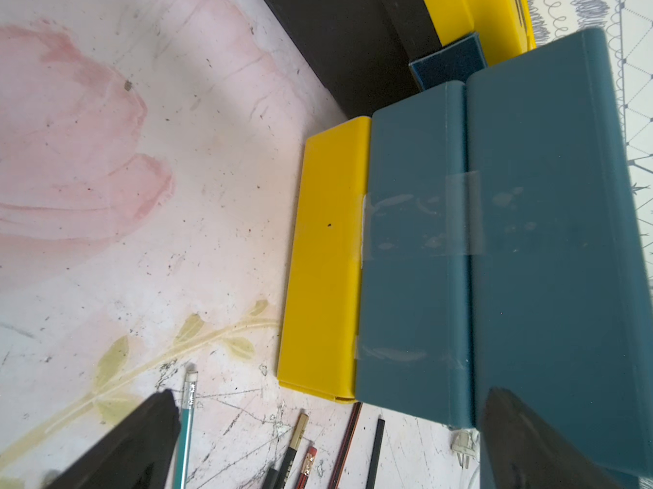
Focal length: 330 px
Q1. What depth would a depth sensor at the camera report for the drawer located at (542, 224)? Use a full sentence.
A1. The depth of the drawer located at (542, 224) is 16.5 cm.

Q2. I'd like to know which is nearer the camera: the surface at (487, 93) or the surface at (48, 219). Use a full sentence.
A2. Of the surface at (487, 93) and the surface at (48, 219), the lower depth value goes to the surface at (48, 219).

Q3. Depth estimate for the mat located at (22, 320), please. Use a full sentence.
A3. The picture puts the mat located at (22, 320) at a depth of 15.8 cm.

